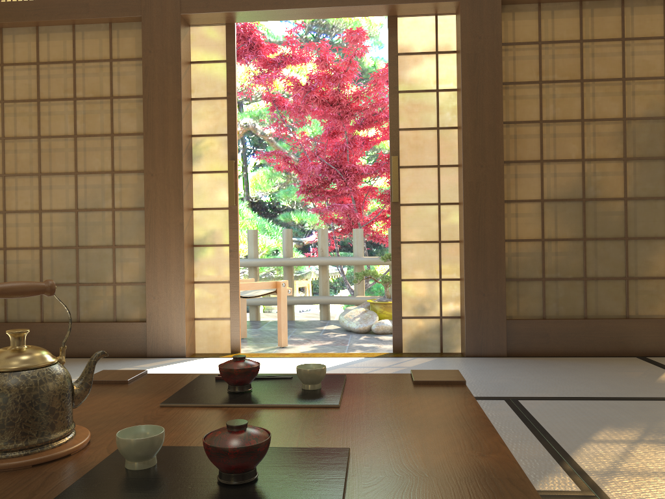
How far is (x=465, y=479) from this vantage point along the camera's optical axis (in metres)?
0.85

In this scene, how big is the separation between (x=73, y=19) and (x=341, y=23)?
696cm

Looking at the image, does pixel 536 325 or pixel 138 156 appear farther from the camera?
pixel 138 156

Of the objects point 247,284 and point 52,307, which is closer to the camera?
point 52,307

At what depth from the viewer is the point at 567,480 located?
167cm

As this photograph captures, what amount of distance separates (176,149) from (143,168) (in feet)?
0.98

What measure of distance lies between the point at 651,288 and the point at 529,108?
4.47ft

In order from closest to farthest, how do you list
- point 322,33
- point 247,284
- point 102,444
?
point 102,444 < point 247,284 < point 322,33

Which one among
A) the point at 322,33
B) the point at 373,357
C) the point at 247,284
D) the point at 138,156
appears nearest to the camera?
the point at 373,357

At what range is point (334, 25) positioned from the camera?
32.9 feet

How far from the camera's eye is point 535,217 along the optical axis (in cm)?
366

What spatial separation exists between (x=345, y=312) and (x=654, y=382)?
127 inches

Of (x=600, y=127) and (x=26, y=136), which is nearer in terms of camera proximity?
(x=600, y=127)

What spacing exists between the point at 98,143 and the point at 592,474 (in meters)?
3.47

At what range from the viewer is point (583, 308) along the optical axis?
11.9ft

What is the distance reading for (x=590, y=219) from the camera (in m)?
3.63

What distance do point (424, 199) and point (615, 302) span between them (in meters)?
1.36

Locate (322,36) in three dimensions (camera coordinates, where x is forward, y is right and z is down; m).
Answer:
(10.02, -0.18, -3.71)

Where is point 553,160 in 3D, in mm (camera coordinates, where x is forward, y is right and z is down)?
(3639, 1397, -564)

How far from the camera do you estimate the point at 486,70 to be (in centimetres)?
359

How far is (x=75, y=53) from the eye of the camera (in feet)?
12.7

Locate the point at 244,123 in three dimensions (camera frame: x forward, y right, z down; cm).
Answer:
(986, -151, -215)

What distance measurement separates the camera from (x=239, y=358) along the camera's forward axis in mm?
1370
